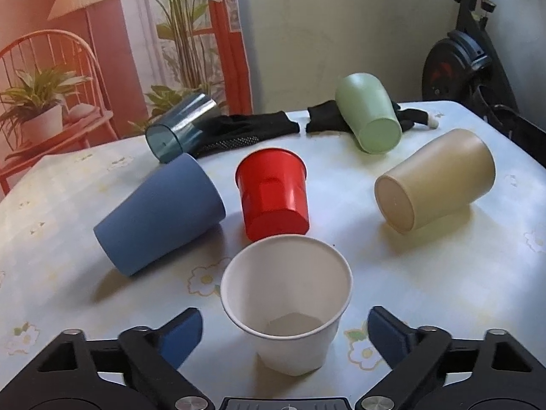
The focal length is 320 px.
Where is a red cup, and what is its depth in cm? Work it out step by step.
Pixel: (273, 196)
Opposite edges: (240, 197), (305, 188)
Apparent span = sqrt((305 - 240)^2 + (197 - 188)^2) = 66 px
Physical span ≈ 5.2 cm
Depth = focal length * physical span / apparent span = 320 * 5.2 / 66 = 25.2 cm
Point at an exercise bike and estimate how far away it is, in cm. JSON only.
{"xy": [491, 64], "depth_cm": 74.8}
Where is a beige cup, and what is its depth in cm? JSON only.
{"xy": [436, 181], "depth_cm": 22.9}
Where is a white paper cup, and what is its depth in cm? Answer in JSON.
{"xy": [287, 302], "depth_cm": 16.5}
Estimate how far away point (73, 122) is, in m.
0.73
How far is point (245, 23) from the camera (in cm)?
105.1
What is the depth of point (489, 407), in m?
0.05
